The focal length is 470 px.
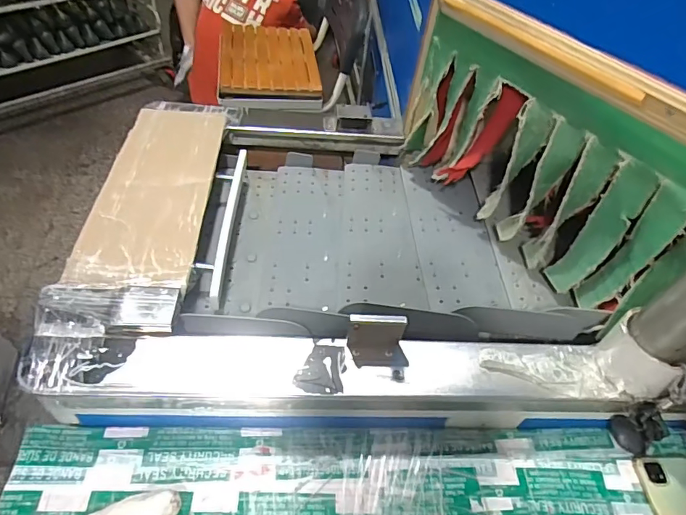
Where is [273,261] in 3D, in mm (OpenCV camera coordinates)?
(-110, 6, 733)

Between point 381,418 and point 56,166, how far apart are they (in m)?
1.736

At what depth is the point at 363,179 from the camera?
0.859m

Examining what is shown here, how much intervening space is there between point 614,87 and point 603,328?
0.982 ft

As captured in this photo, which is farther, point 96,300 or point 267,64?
point 267,64

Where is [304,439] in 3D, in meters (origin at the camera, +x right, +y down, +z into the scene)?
(-0.047, 0.224, 0.575)

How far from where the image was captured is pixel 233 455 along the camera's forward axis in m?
0.555

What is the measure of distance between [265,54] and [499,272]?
960 millimetres

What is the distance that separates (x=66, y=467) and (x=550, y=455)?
22.71 inches

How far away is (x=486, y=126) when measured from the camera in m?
0.704

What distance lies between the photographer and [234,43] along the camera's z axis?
1.334m

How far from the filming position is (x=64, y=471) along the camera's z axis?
526 millimetres

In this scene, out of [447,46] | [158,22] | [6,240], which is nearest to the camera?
[447,46]

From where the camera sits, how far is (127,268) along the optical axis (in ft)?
2.035

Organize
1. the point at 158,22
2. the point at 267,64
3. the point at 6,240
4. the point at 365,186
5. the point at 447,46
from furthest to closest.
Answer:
the point at 158,22 > the point at 6,240 > the point at 267,64 > the point at 365,186 > the point at 447,46

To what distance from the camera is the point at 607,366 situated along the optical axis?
57.5 cm

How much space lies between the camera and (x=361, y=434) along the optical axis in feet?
1.908

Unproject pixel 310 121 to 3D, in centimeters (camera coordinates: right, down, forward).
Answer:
(-6.2, -25.7, 88.5)

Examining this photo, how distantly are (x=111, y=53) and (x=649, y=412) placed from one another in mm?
2300

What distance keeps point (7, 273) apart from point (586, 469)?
65.68 inches

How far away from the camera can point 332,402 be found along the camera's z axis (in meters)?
0.589

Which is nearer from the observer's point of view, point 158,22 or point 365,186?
point 365,186

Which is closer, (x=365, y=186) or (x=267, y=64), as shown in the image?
(x=365, y=186)
